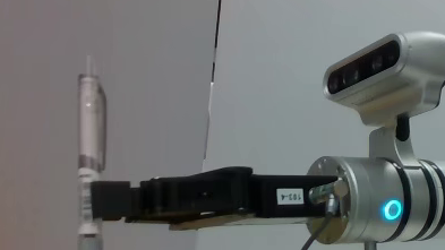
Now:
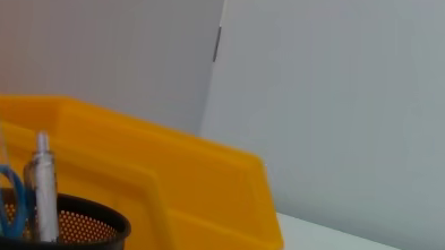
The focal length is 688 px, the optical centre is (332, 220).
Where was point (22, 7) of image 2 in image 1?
[7, 213]
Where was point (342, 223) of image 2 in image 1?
out of view
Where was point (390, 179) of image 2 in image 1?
out of view
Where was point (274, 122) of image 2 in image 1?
out of view
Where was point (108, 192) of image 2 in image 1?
out of view
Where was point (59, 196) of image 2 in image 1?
out of view
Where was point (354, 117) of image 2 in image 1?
out of view
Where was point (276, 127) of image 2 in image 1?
out of view
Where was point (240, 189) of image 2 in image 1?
out of view
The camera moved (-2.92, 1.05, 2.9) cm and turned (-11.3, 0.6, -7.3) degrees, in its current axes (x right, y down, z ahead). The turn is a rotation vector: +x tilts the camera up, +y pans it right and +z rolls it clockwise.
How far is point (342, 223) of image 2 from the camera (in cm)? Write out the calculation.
In image 1: out of view, so can't triangulate
Estimated depth ≈ 88.3 cm
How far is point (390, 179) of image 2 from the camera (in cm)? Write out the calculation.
In image 1: out of view, so can't triangulate
Estimated depth ≈ 85.7 cm
